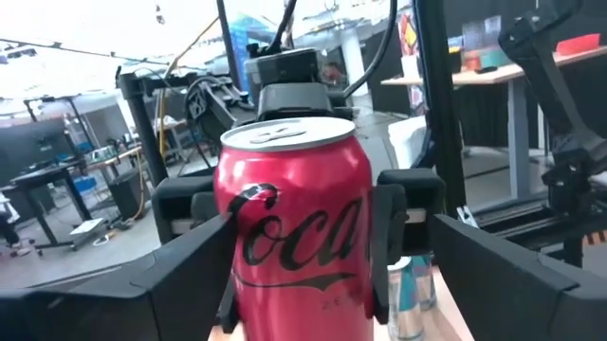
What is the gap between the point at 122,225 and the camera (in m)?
3.87

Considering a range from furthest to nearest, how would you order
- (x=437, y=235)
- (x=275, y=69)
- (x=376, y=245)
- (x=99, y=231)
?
(x=99, y=231), (x=275, y=69), (x=376, y=245), (x=437, y=235)

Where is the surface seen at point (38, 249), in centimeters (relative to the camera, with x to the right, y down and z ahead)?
(-331.9, 94.8, 376.6)

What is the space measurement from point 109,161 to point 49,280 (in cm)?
183.0

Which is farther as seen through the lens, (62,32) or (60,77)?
(60,77)

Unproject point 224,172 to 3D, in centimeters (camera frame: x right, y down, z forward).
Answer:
(-2.9, 0.0, 11.0)

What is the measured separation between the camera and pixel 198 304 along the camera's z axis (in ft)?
0.25

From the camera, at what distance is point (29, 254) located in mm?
3708

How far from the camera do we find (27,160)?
3.36 meters

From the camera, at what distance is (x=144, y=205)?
417.8cm

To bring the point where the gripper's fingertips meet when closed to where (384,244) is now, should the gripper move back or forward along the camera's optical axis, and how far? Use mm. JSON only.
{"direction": "forward", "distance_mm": 52}

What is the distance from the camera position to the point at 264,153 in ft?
0.33

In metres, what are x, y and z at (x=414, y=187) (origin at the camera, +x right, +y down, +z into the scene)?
(0.068, 0.009, 0.191)

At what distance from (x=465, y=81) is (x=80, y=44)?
4.65 m

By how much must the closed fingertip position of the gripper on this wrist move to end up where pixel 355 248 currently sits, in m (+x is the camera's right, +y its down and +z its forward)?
(0.008, 0.009, 0.005)

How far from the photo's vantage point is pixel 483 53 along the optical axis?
2.12 m

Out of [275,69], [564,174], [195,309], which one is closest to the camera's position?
[195,309]

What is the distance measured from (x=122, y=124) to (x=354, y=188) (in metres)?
5.52

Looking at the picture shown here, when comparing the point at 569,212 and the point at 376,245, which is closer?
the point at 376,245

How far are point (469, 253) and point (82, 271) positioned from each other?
367.9 centimetres

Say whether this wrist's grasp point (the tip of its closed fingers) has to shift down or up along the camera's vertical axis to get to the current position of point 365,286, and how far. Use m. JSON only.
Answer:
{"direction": "down", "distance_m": 0.028}

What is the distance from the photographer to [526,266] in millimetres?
67

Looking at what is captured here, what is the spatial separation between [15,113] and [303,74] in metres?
5.61

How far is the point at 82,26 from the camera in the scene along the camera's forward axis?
3.98m

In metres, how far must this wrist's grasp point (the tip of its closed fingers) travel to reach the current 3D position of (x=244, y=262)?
0.04

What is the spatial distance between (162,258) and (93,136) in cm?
552.7

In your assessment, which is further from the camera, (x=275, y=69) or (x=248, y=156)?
(x=275, y=69)
